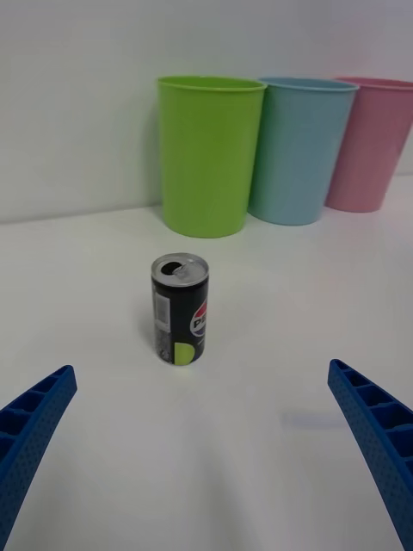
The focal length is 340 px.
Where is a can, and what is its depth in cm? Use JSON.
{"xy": [180, 289], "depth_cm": 29.2}
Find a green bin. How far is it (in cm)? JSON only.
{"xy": [208, 140], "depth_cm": 47.2}
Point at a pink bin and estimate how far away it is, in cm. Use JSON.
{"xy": [380, 121], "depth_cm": 57.4}
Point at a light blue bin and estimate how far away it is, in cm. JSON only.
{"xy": [300, 139], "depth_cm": 52.4}
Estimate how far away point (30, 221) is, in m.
0.586
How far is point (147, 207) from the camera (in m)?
0.652
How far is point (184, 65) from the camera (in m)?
0.547
